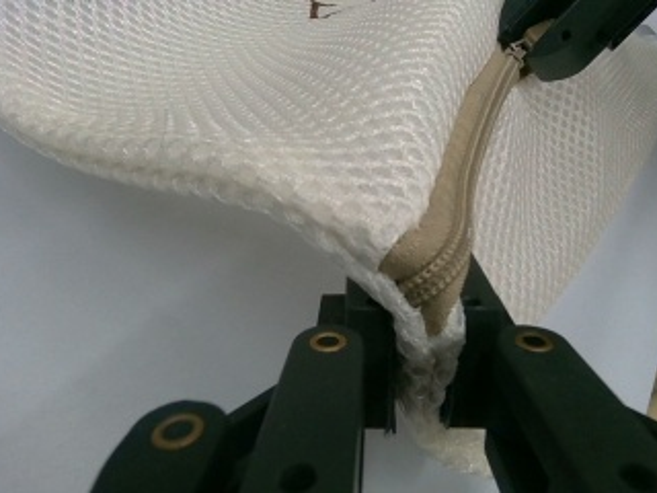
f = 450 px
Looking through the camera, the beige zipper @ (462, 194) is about 3.2 inches away.
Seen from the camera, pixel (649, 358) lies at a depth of 6.0 inches.
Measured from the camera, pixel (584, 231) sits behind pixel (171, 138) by 3.1 inches.
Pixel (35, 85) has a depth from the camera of 4.2 inches.
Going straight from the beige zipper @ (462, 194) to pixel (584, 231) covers 4.2 inches.
